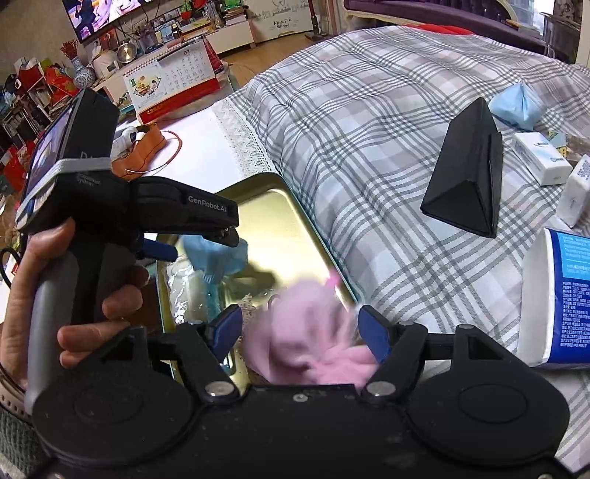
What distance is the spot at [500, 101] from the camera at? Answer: About 27 cm
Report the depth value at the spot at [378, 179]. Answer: About 26 cm
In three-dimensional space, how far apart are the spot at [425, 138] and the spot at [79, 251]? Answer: About 35 cm
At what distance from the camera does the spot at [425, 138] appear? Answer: About 29 cm
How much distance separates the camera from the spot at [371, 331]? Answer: About 11 cm
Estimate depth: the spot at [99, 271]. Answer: About 13 cm
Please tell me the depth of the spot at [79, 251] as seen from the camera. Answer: About 11 cm
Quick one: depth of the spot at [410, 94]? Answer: About 34 cm
